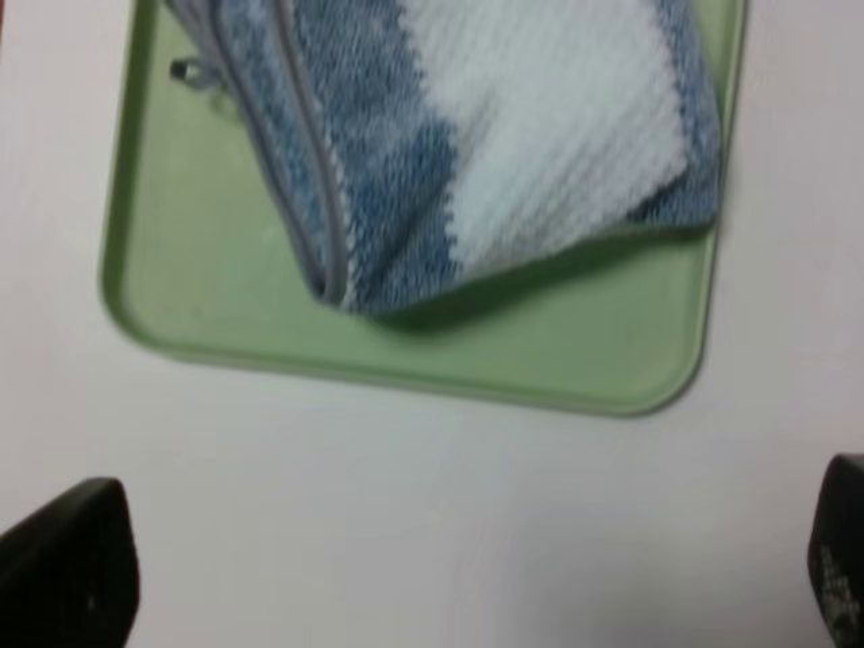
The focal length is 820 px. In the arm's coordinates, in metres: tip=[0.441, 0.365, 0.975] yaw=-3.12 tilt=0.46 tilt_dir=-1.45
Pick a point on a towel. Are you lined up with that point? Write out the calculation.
Towel: pixel (446, 142)
Where the gripper would land: (472, 424)
Error right in the image ≈ -0.008 m
Error up in the image ≈ 0.109 m
Image right, in the arm's axes = (cos(yaw), sin(yaw)) = (cos(-3.12), sin(-3.12)) = (-1.000, -0.022)
Image up, in the arm's axes = (-sin(yaw), cos(yaw)) = (0.022, -1.000)
Move = error right · image right + error up · image up = -0.008 · (-1.000, -0.022) + 0.109 · (0.022, -1.000) = (0.010, -0.109) m
Goal = tip + move = (0.441, 0.365) + (0.010, -0.109) = (0.451, 0.256) m
Length of the move = √(0.010² + (-0.109)²) = 0.109 m
Lined up (within 0.02 m)? 0.109 ≥ 0.02, so no
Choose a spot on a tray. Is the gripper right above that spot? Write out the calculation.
Tray: pixel (596, 330)
Where the gripper would land: (472, 424)
Error right in the image ≈ 0.056 m
Error up in the image ≈ 0.043 m
Image right, in the arm's axes = (cos(yaw), sin(yaw)) = (cos(-3.12), sin(-3.12)) = (-1.000, -0.022)
Image up, in the arm's axes = (-sin(yaw), cos(yaw)) = (0.022, -1.000)
Move = error right · image right + error up · image up = 0.056 · (-1.000, -0.022) + 0.043 · (0.022, -1.000) = (-0.055, -0.044) m
Goal = tip + move = (0.441, 0.365) + (-0.055, -0.044) = (0.386, 0.321) m
Length of the move = √((-0.055)² + (-0.044)²) = 0.070 m
Lined up (within 0.02 m)? 0.070 ≥ 0.02, so no
